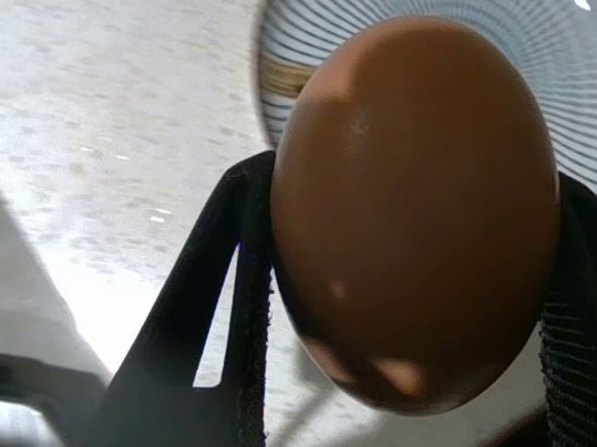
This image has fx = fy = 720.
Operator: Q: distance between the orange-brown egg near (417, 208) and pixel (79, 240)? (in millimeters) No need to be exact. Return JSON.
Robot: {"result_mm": 247}
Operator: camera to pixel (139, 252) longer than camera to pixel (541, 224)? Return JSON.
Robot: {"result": true}
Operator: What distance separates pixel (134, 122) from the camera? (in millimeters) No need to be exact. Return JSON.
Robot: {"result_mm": 315}
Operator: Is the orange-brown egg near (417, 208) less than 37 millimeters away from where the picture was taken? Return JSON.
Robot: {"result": false}
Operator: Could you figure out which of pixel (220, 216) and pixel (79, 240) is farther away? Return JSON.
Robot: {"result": "pixel (79, 240)"}
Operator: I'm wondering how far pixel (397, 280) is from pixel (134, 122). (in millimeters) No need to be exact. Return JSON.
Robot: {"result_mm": 246}
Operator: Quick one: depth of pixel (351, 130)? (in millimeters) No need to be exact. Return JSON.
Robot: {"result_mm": 92}
